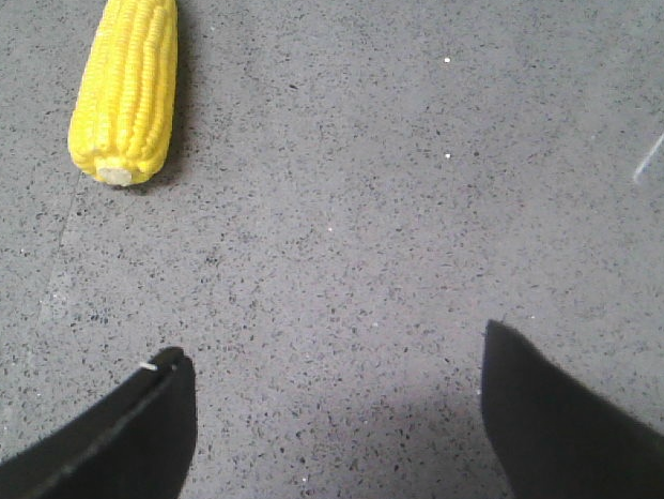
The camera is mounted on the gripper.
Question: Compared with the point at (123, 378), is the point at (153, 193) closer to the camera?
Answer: No.

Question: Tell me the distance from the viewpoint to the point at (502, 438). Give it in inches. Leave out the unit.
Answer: 4.3

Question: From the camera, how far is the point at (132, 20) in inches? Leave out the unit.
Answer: 12.4

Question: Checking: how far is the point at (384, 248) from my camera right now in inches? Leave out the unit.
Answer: 11.3

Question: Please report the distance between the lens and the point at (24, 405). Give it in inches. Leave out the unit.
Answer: 9.8

